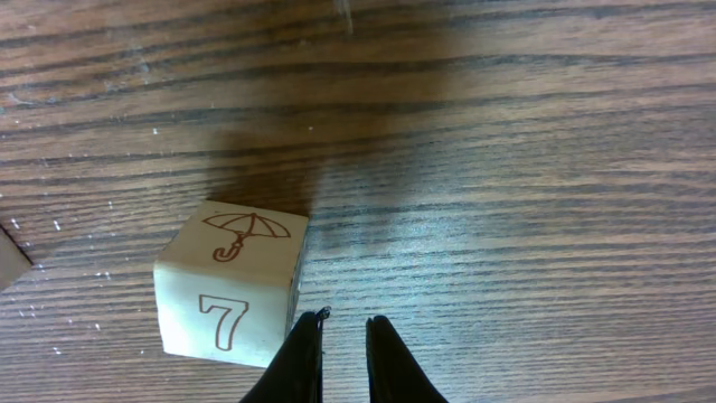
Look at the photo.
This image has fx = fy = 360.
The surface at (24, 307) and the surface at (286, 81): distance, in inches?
approximately 5.0 inches
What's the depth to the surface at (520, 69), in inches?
approximately 3.4 inches
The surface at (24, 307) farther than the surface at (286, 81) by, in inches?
approximately 1.5 inches
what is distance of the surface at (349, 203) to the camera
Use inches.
approximately 4.1 inches
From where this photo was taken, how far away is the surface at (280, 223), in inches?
approximately 4.0 inches
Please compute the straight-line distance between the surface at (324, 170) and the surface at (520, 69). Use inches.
approximately 2.1 inches
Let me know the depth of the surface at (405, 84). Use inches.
approximately 3.5 inches
